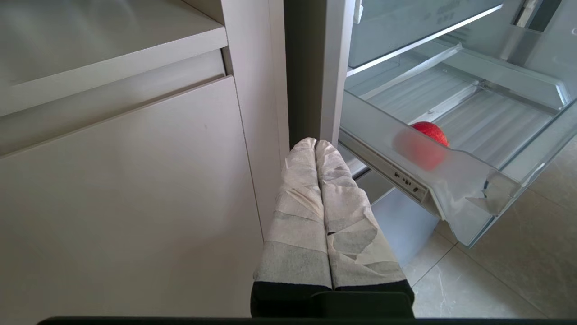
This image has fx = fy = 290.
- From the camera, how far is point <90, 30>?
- 264mm
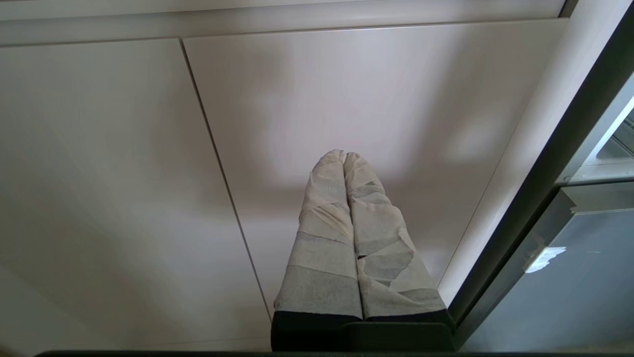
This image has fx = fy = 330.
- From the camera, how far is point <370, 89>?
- 443mm
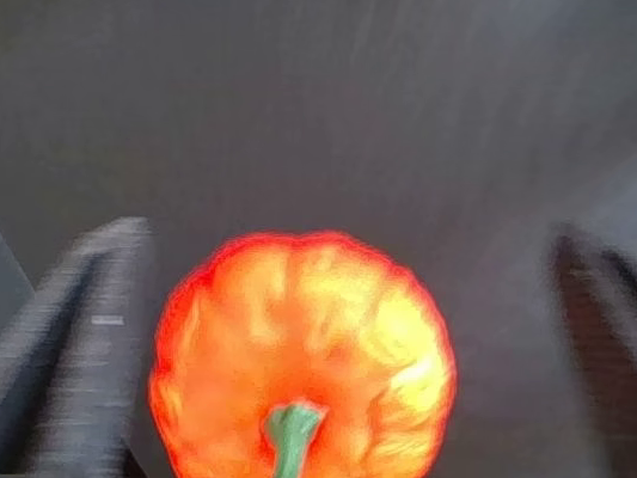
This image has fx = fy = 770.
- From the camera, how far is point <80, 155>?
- 238mm
